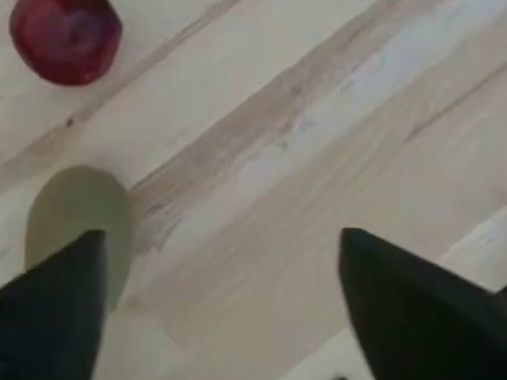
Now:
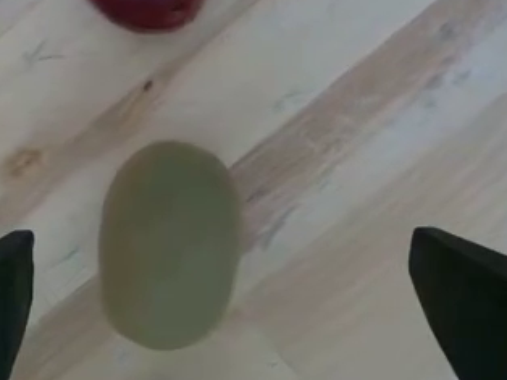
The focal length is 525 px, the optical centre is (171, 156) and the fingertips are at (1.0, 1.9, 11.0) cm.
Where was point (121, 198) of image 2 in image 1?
[45, 208]
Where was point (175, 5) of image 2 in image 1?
[88, 68]
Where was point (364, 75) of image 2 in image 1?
[234, 121]
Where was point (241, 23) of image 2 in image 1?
[142, 79]
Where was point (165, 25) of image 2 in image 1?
[81, 81]
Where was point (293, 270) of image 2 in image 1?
[182, 268]
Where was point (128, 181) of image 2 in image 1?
[51, 196]
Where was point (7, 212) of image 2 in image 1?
out of view
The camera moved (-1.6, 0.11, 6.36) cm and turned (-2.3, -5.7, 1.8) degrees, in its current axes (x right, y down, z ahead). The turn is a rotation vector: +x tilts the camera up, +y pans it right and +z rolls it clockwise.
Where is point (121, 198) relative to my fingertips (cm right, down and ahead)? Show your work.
In image 1: (45, 208)
Lens distortion: small
Corrected for the turn = (45, 208) rotated by (2.3, 5.7, -1.8) degrees = (101, 189)
Disparity in x = 101 - 121 = -20 px
Pixels from centre = 101 - 171 = -70 px
Depth = (focal length * move right - pixels from centre * move ahead) / disparity = (525 * (-1.6) - (-70) * 6.36) / (-20) = (-840 - (-445.2)) / (-20) = -394.8 / (-20) = 19.7 cm
Right of the camera = (x - centre x) * depth / focal length = (121 - 171) * 19.7 / 525 = -1.9 cm
Down from the camera = (y - centre y) * depth / focal length = (198 - 156) * 19.7 / 525 = 1.6 cm
Offset = (right, down, depth) - fingertips = (-1.9, 1.6, 19.7) - (1.0, 1.9, 11.0) = (-2.9, -0.3, 8.7) cm
Between the fingers? no
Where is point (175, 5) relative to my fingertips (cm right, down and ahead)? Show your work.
In image 1: (88, 68)
Lens distortion: small
Corrected for the turn = (88, 68) rotated by (2.3, 5.7, -1.8) degrees = (137, 49)
Disparity in y = 49 - 5 = 44 px
Pixels from centre = 49 - 156 = -107 px
Depth = (focal length * move down - pixels from centre * move ahead) / disparity = (525 * 0.11 - (-107) * 6.36) / 44 = (57.75 - (-680.52)) / 44 = 738.27 / 44 = 16.8 cm
Right of the camera = (x - centre x) * depth / focal length = (175 - 171) * 16.8 / 525 = 0.1 cm
Down from the camera = (y - centre y) * depth / focal length = (5 - 156) * 16.8 / 525 = -4.8 cm
Offset = (right, down, depth) - fingertips = (0.1, -4.8, 16.8) - (1.0, 1.9, 11.0) = (-0.9, -6.7, 5.8) cm
Between the fingers? no
